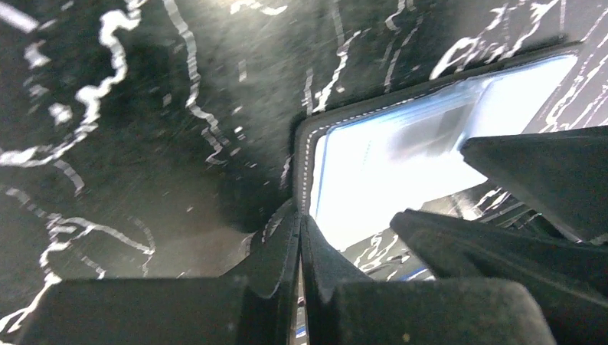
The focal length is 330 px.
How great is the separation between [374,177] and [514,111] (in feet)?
0.296

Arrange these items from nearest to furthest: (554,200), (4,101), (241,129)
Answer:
(4,101), (241,129), (554,200)

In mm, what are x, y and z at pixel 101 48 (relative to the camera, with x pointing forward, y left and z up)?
(71, 43, 26)

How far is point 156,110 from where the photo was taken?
0.285 ft

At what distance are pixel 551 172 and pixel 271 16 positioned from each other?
0.481ft

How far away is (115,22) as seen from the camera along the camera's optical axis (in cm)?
6.8

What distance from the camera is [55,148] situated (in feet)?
0.266

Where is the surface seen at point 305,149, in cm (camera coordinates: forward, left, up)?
(12.3, -0.1, 0.8)

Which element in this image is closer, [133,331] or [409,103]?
[133,331]

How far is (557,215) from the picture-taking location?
15.9 cm

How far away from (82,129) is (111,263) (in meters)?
0.063

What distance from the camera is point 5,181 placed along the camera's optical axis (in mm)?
81

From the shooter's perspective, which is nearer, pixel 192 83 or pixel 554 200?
pixel 192 83

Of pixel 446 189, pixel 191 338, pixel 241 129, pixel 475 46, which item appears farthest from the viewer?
pixel 446 189

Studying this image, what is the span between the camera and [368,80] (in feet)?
0.384

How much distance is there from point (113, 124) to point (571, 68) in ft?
0.768

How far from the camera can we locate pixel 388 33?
0.106 meters

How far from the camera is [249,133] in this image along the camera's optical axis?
4.26 inches

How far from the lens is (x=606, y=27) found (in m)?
0.173

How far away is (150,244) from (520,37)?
0.175 metres

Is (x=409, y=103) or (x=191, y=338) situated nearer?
(x=191, y=338)

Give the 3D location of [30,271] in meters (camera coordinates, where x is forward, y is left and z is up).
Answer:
(0.106, 0.089, -0.032)
